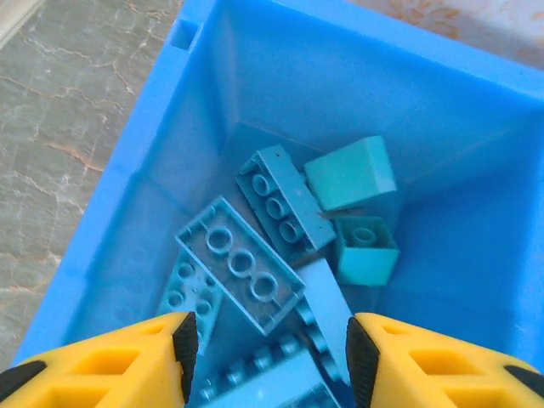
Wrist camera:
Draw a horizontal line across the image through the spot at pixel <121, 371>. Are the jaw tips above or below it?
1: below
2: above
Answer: 2
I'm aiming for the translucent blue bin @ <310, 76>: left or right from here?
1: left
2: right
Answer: 2
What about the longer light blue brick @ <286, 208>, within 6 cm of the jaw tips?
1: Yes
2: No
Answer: 2
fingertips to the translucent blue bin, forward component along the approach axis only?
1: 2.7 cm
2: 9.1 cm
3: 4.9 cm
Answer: 2
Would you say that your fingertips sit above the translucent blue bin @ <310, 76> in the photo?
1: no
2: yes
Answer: 1
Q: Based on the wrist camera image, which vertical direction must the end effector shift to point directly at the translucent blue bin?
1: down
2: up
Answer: 2
